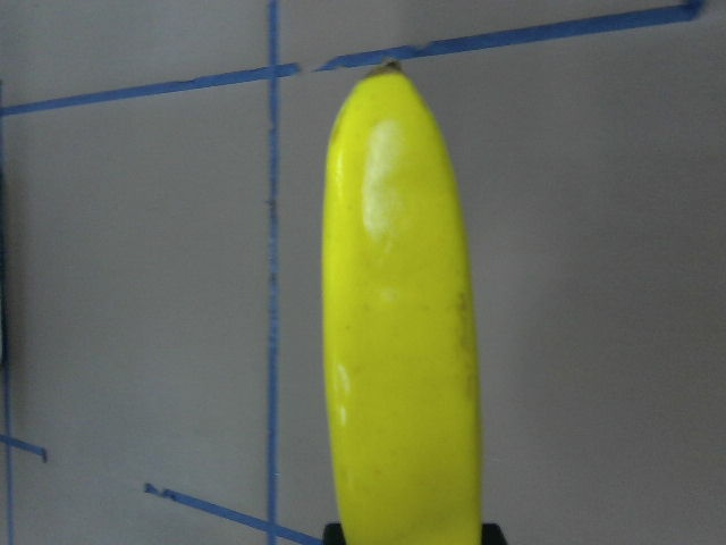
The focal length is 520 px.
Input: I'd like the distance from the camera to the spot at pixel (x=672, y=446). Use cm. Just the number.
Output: 32.3
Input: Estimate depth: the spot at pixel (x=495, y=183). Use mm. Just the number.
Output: 364
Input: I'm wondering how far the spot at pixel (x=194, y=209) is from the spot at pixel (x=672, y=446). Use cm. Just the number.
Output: 41.9
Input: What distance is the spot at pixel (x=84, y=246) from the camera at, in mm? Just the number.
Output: 561
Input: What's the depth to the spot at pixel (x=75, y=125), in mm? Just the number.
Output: 558
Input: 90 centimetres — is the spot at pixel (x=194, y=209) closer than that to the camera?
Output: Yes.
